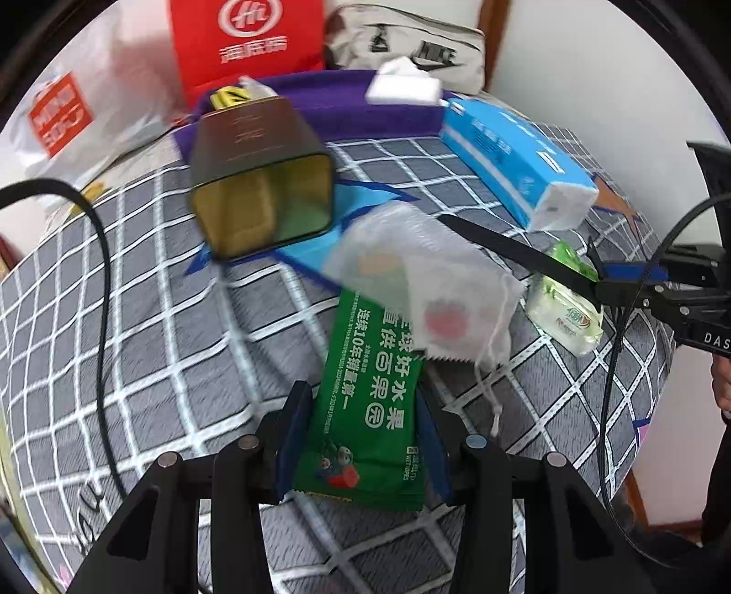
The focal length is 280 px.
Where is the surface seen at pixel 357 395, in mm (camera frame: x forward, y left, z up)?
(114, 2, -33)

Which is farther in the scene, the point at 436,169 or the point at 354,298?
the point at 436,169

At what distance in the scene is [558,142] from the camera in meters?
0.332

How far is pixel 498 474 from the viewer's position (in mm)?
60

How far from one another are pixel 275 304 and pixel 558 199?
0.217 meters

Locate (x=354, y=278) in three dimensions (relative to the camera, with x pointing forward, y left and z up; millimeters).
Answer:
(146, 3, 20)

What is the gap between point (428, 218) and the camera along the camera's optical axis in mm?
182

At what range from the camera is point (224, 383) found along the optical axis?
0.121 m

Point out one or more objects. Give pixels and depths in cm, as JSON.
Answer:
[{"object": "checked bedsheet", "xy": [137, 320], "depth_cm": 13.5}, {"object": "green snack packet", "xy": [366, 402], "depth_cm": 11.3}]

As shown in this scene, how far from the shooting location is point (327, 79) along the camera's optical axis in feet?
1.025

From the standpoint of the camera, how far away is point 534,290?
0.513 ft

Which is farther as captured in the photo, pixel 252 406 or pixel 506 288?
pixel 506 288

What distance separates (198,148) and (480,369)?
20.9cm

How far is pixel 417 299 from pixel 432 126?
0.233m

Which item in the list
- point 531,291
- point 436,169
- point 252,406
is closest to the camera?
point 252,406

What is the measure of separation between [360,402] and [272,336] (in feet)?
0.186

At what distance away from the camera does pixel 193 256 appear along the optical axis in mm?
159

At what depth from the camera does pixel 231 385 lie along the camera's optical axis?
12.0cm
